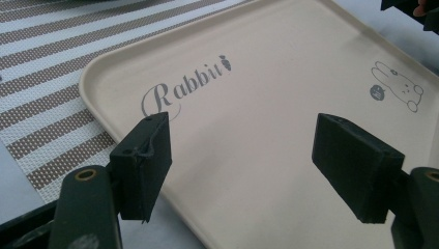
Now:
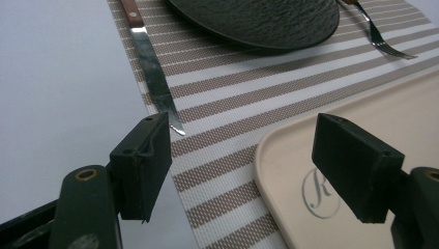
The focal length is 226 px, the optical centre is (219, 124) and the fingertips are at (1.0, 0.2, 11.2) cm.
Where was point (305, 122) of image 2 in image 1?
[144, 48]
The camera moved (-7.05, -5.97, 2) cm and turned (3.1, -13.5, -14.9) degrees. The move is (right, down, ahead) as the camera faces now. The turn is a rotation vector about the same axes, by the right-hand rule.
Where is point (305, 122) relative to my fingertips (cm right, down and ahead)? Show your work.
Same point in image 1: (144, 48)
Lens distortion: small
With the camera's turn undone = (144, 48) rotated by (-3.1, 13.5, 14.9) degrees = (219, 55)
Parallax in x = 219 − 305 = -86 px
Pixels from centre = 219 − 219 = 0 px
Depth = (focal length × move right − pixels from centre × move ahead) ÷ parallax = (226 × (-7.05) − 0 × 2) ÷ (-86) = (-1593.3 − 0) ÷ (-86) = -1593.3 ÷ (-86) = 18.5 cm
Right of the camera = (x − centre x) × depth ÷ focal length = (305 − 219) × 18.5 ÷ 226 = 7.0 cm
Down from the camera = (y − centre y) × depth ÷ focal length = (122 − 124) × 18.5 ÷ 226 = -0.2 cm
Offset = (right, down, depth) − fingertips = (7.0, -0.2, 18.5) − (1.0, 0.2, 11.2) = (6.0, -0.4, 7.3) cm
Between the fingers? no
